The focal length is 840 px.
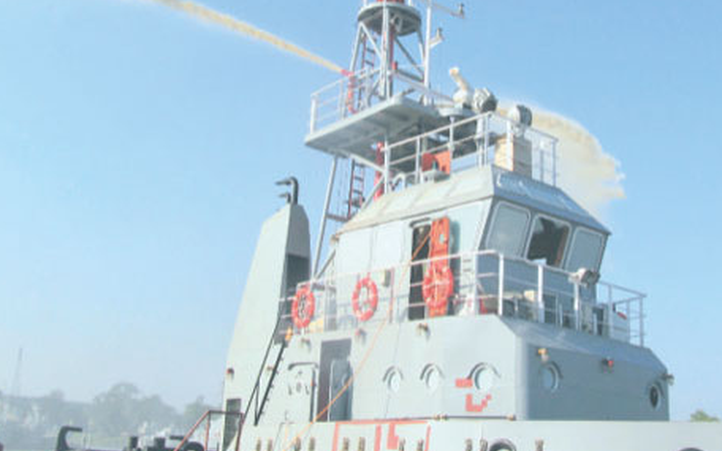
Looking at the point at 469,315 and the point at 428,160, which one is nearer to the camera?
the point at 469,315

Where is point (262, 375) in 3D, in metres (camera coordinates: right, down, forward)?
(-1.93, 2.94, 16.42)

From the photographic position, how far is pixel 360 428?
1245cm

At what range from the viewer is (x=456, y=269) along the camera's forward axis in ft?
46.1

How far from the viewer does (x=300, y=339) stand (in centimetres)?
1523

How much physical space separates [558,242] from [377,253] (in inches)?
132

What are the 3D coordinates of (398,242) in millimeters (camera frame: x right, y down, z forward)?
(676, 315, 15117)

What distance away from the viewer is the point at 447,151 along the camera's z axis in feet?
55.7

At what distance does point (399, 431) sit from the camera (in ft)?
38.9

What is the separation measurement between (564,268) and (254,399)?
6.44 metres

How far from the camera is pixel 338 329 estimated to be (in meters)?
15.1

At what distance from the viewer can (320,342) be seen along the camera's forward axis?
582 inches

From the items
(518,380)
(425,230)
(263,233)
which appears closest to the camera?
(518,380)

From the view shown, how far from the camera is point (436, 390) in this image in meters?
12.4

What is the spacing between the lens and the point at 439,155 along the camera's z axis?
54.0 ft

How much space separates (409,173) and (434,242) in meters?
3.15

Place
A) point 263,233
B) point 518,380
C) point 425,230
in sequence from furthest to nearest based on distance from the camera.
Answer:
point 263,233
point 425,230
point 518,380

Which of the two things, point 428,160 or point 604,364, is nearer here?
point 604,364

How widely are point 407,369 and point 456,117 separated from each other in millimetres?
6562

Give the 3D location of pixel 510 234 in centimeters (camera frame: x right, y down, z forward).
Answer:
(256, 16, 1420)

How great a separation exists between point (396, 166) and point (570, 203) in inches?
170

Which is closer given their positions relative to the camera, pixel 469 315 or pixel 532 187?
pixel 469 315

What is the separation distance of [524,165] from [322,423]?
6.21m
